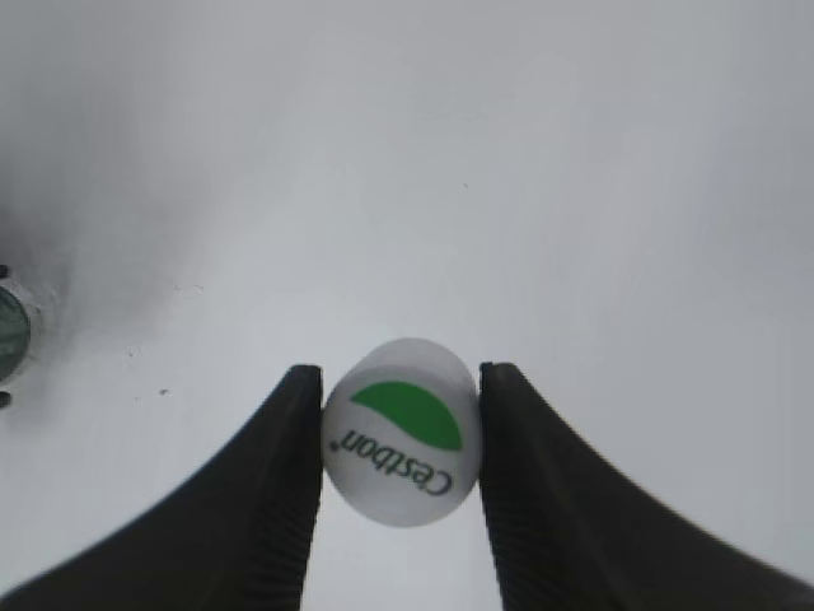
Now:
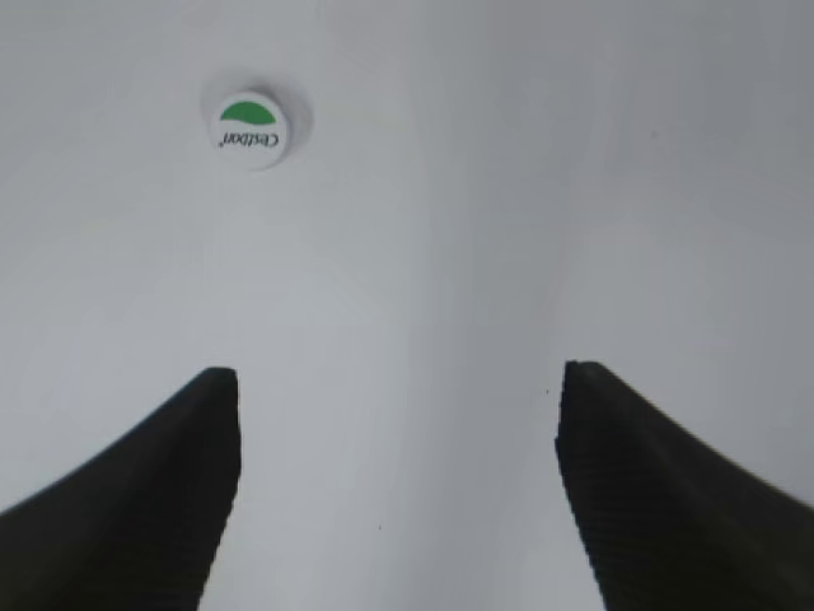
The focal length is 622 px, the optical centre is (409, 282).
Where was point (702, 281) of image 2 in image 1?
[781, 465]
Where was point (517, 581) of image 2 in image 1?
out of view
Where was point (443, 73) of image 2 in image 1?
[612, 289]
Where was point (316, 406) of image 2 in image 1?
[475, 525]
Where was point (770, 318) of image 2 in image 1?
out of view
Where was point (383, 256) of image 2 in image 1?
hidden
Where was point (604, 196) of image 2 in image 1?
[717, 392]
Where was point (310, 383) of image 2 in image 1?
[474, 506]
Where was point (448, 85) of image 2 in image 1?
[614, 299]
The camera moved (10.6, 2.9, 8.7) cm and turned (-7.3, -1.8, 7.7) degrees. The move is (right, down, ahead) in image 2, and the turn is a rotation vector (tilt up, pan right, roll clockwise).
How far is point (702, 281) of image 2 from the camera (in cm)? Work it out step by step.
Same point in image 1: (781, 465)
Lens distortion: small
Corrected for the turn = (781, 465) rotated by (7.3, 1.8, -7.7) degrees = (815, 333)
Disparity in x = 815 - 702 = 113 px
Pixels from centre = 815 - 409 = 406 px
Depth = (focal length * move right - pixels from centre * move ahead) / disparity = (622 * 10.6 - 406 * 8.7) / 113 = (6593.2 - 3532.2) / 113 = 3061 / 113 = 27.1 cm
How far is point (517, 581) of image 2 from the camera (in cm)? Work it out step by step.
Same point in image 1: out of view, so can't triangulate
Depth by eye: about 30.8 cm
